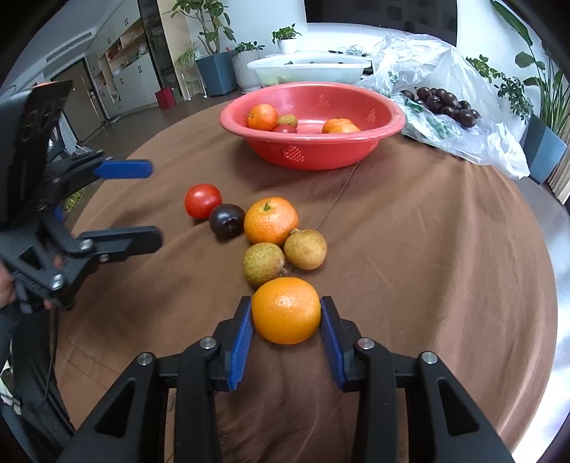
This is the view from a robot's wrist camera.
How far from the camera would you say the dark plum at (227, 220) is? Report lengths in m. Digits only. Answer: 0.158
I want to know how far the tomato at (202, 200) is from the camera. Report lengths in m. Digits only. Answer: 0.167
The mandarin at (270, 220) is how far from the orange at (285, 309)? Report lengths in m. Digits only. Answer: 0.064
